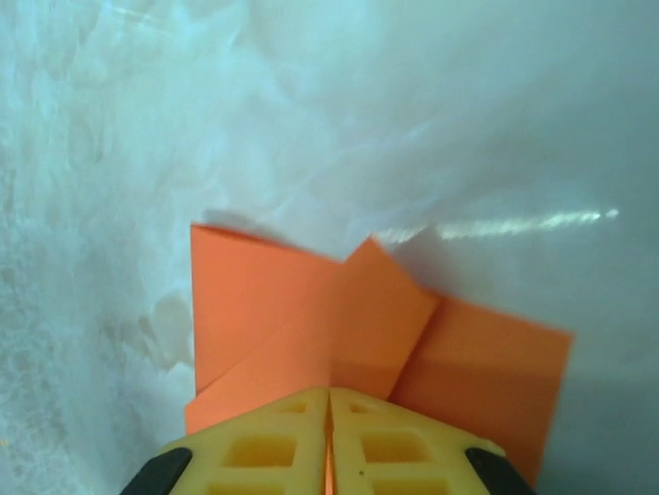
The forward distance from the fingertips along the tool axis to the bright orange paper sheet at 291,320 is 1.3 cm.
